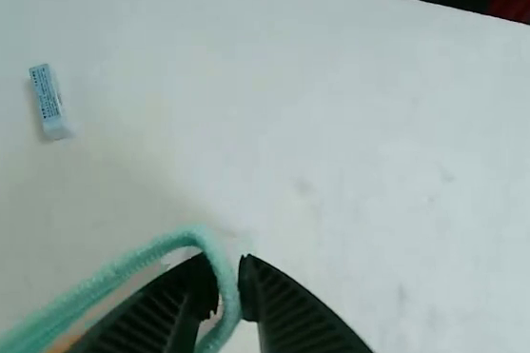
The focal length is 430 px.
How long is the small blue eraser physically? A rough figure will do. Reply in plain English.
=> In real life, the small blue eraser is about 6 cm long.
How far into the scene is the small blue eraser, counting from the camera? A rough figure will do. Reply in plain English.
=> The estimated depth of the small blue eraser from the camera is 34 cm.
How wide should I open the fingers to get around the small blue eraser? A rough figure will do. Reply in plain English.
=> The small blue eraser is roughly 2 cm across.
